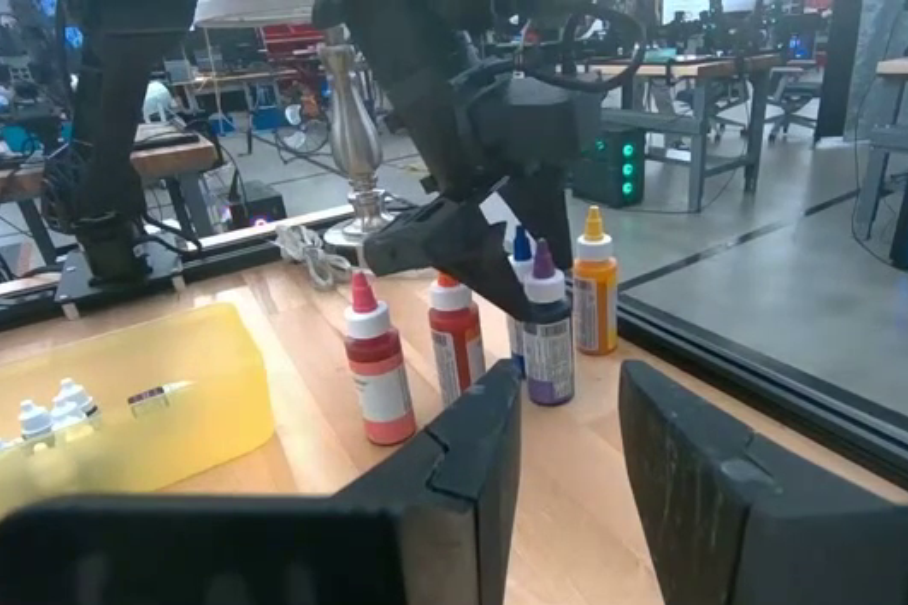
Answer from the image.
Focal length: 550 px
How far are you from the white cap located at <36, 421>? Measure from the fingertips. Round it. 36 centimeters
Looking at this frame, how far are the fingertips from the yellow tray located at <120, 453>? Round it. 33 centimeters
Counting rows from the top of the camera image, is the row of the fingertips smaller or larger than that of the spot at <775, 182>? larger
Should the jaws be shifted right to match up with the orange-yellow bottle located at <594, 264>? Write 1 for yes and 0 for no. 1
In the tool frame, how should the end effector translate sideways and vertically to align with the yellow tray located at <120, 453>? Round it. left 24 centimeters and down 14 centimeters
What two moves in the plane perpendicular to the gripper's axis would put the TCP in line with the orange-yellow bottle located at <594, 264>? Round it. right 5 centimeters and down 6 centimeters
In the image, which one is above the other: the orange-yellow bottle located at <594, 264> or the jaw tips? the orange-yellow bottle located at <594, 264>
